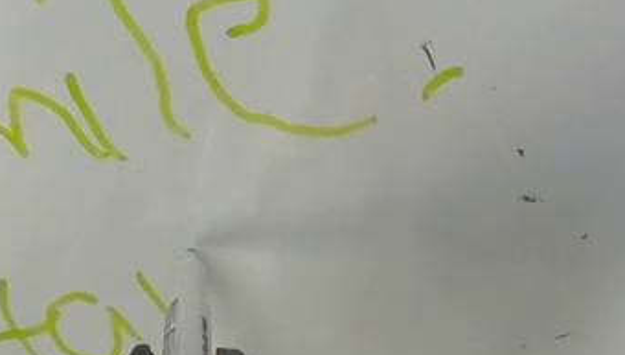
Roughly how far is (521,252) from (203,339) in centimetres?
11.3

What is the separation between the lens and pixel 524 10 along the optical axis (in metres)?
0.205

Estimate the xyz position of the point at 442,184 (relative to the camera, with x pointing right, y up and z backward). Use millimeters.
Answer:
(34, -3, -225)

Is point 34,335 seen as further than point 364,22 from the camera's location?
Yes

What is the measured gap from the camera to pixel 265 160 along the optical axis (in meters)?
0.219

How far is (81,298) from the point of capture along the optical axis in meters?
0.231

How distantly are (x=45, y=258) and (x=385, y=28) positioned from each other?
0.114 m

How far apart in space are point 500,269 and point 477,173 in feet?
0.103

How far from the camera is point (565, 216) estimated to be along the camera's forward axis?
0.231 metres

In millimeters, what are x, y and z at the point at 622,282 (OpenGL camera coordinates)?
(87, -31, -239)

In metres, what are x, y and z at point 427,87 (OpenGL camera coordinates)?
(0.028, 0.022, -0.214)

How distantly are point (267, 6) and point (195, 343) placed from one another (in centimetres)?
8.8

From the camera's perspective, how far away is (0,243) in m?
0.222

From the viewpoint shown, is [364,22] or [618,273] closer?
[364,22]

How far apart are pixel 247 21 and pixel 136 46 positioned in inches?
1.12

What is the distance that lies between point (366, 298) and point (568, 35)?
0.089 meters

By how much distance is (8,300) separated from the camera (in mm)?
230

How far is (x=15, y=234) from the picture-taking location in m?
0.222

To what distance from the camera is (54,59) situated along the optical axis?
0.657 feet

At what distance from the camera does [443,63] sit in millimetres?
211
